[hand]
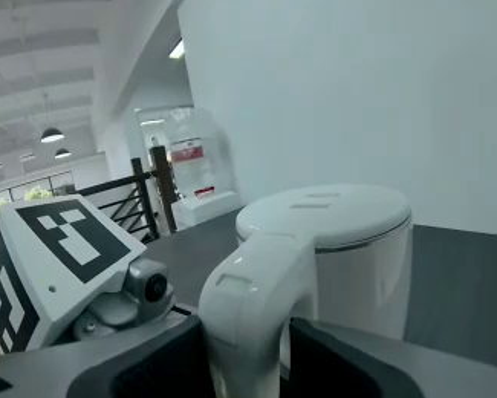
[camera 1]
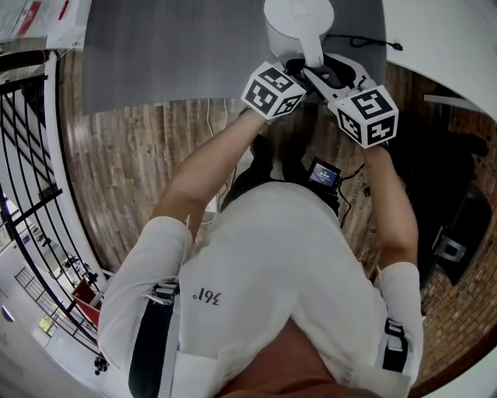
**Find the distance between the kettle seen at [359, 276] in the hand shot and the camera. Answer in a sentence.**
The kettle seen at [359, 276] in the hand shot sits about 11.6 centimetres away.

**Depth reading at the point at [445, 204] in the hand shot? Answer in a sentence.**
I'd say 54.6 centimetres.

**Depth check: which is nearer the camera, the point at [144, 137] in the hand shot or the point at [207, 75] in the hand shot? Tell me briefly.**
Going with the point at [207, 75] in the hand shot.

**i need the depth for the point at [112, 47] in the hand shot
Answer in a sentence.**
It's roughly 248.8 centimetres from the lens.

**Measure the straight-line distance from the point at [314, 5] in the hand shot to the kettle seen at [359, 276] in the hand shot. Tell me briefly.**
91.3 centimetres

